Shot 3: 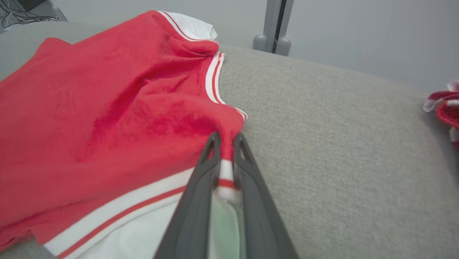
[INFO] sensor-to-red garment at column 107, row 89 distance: 16.8 centimeters.
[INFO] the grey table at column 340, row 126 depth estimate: 17.4 centimeters.
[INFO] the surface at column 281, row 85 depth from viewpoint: 21.3 centimeters.
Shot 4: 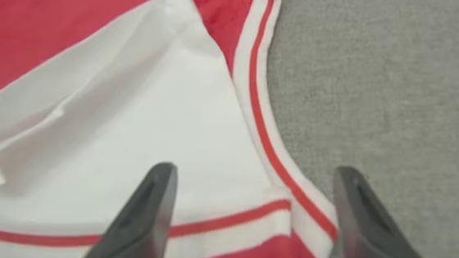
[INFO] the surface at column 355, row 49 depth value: 17.2 centimeters.
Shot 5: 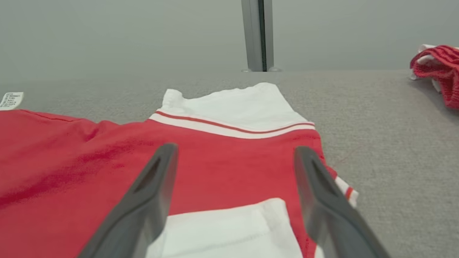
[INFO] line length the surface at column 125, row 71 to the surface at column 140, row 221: 80.3 centimeters.
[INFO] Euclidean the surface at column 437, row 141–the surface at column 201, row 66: 59.0 centimeters.
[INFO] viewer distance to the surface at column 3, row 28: 83.4 centimeters.
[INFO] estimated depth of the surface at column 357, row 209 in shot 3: 12.8 centimeters.
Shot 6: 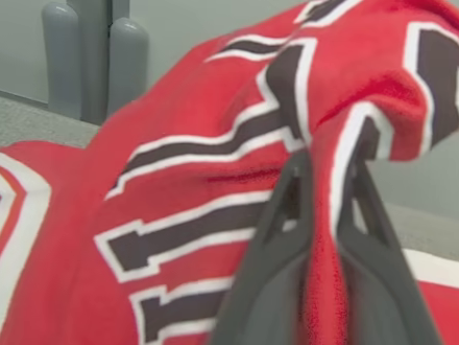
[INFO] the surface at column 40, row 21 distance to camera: 56.8 centimeters.
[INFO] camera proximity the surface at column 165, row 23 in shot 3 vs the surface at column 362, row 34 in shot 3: The surface at column 165, row 23 in shot 3.
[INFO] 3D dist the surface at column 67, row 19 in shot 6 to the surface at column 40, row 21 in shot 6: 3.4 centimeters.
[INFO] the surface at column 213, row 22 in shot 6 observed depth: 52.4 centimeters.
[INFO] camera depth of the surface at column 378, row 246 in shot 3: 11.4 centimeters.
